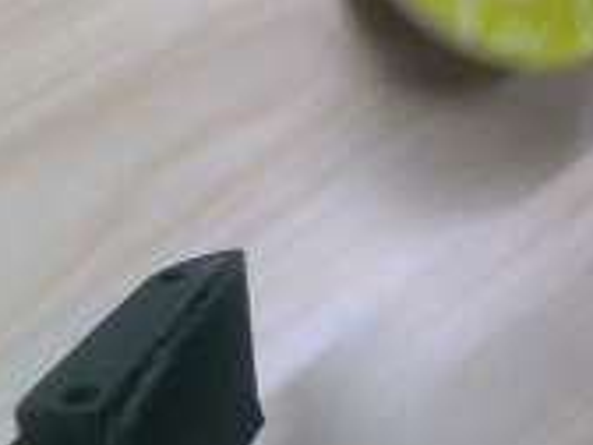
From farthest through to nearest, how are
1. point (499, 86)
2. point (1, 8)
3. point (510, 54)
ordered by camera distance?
point (1, 8), point (499, 86), point (510, 54)

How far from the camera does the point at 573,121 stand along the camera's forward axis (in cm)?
14.1

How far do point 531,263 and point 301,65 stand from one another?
0.194 ft

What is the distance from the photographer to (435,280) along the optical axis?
0.133 meters

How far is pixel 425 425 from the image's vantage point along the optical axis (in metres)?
0.124

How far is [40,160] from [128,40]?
2.9 centimetres

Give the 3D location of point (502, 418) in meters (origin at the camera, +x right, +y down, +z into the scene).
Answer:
(0.034, 0.033, 0.122)

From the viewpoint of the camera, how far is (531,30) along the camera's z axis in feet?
0.353

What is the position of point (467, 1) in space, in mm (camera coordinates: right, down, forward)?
(25, -32, 108)

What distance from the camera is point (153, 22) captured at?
0.529 feet

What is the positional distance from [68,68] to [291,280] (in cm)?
6.2

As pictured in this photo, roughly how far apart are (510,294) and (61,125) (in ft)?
0.291

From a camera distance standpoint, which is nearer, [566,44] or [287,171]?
[566,44]

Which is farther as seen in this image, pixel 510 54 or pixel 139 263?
pixel 139 263

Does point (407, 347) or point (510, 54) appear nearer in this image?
point (510, 54)

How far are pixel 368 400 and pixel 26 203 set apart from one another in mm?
71

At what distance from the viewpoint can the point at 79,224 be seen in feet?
0.480

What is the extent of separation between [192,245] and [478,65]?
0.211ft

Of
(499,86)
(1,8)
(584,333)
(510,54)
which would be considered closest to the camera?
(510,54)

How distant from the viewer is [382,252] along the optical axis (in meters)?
0.137

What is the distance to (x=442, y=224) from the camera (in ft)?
0.449

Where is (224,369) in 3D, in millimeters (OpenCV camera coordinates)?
(-8, 17, 91)

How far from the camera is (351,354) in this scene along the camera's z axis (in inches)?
5.14
